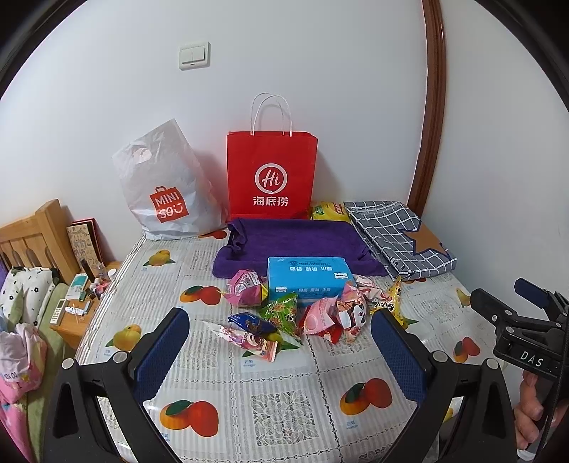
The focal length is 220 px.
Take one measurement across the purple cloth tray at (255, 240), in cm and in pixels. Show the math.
Physical size ≈ 34.5 cm
Edge pixels: (220, 248), (367, 246)
Size in pixels = √((367 − 220)² + (248 − 246)²) = 147 px
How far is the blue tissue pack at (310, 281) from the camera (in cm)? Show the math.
Physical size ≈ 13.4 cm
Edge pixels: (268, 281), (345, 282)
Size in pixels = √((345 − 268)² + (282 − 281)²) = 77 px
Depth = focal length × physical size / size in pixels = 220 × 13.4 / 77 = 38.3 cm
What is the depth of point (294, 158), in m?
0.523
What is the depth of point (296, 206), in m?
0.601
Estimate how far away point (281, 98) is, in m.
0.520
